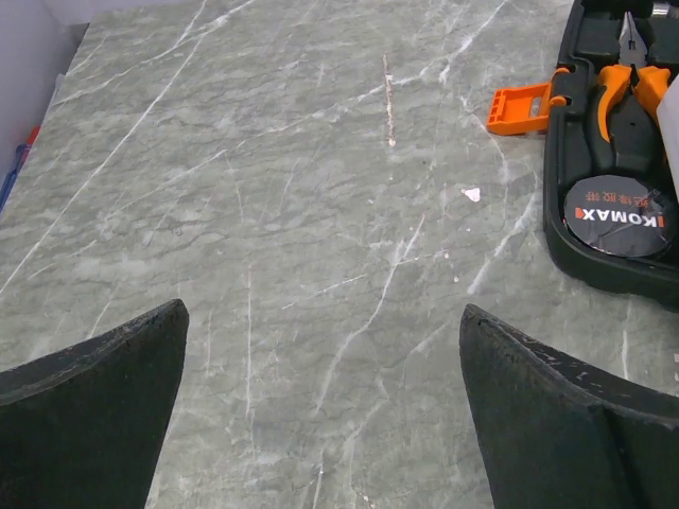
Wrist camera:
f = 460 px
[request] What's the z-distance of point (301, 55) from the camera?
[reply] about 37.8cm
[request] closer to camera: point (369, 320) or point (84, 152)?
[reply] point (369, 320)
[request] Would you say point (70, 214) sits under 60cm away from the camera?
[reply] yes
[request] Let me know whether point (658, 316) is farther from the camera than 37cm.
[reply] no
